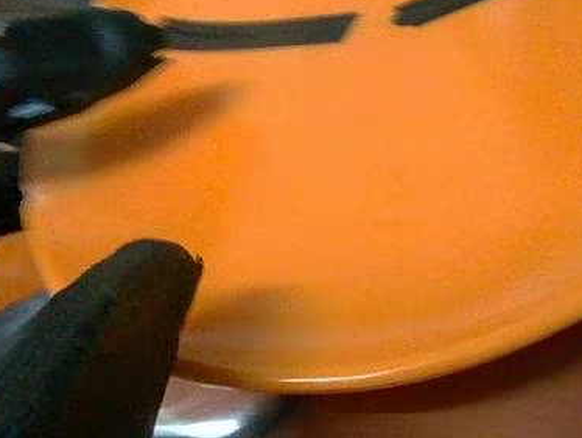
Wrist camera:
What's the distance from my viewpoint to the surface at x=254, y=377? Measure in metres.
~0.110 m

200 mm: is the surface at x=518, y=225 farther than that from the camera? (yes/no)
No

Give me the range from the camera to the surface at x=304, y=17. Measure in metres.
~0.194 m

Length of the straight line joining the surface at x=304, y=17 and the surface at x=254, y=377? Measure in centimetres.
~12.3 cm

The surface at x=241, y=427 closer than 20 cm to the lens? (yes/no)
Yes

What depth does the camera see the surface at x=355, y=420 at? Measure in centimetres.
~11.0 cm

